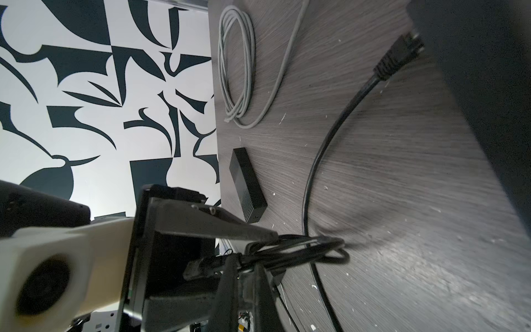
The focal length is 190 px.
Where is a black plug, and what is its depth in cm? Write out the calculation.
Pixel: (408, 45)
Edge pixels: (390, 47), (406, 63)
Span in pixels = sqrt((406 - 390)^2 + (63 - 47)^2) = 23 px
True span: about 1.3 cm
Distance from the camera = focal length * true span / span in pixels = 190 * 1.3 / 23 = 10.7 cm
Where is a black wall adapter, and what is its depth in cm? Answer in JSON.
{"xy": [251, 197], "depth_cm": 34.3}
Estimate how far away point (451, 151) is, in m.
0.109
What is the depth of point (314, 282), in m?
0.238
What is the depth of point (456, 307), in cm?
11.4
